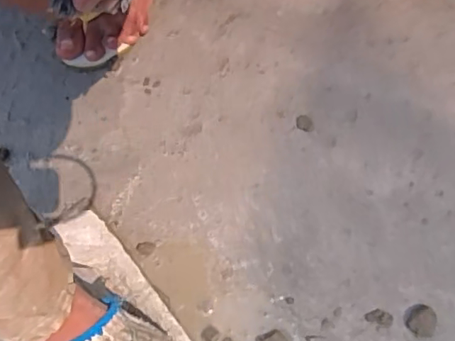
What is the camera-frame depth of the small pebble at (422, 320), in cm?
49.3
